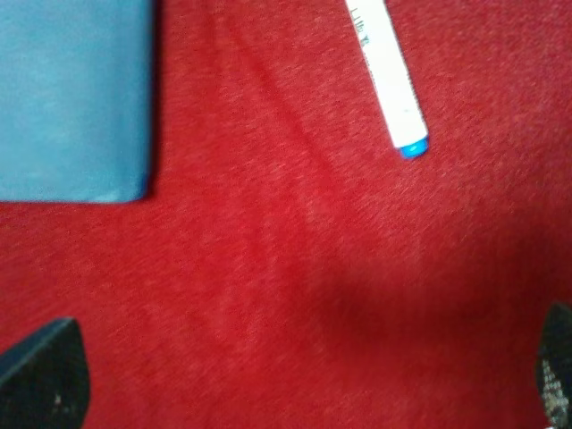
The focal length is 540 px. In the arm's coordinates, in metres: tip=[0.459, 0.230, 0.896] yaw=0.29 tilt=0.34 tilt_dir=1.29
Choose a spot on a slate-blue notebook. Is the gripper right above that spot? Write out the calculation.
Slate-blue notebook: at (76, 67)
Where the gripper would land: (241, 242)
Gap right in the image ≈ -0.071 m
Gap up in the image ≈ 0.082 m
Image right, in the arm's axes = (cos(yaw), sin(yaw)) = (cos(0.29), sin(0.29)) = (0.958, 0.286)
Image up, in the arm's axes = (-sin(yaw), cos(yaw)) = (-0.286, 0.958)
Move = gap right × image right + gap up × image up = -0.071 × (0.958, 0.286) + 0.082 × (-0.286, 0.958) = (-0.091, 0.058) m
Goal = tip + move = (0.459, 0.230) + (-0.091, 0.058) = (0.368, 0.288) m
Distance to move = √((-0.091)² + 0.058²) = 0.108 m
Lined up (within 0.02 m)? 0.108 ≥ 0.02, so no
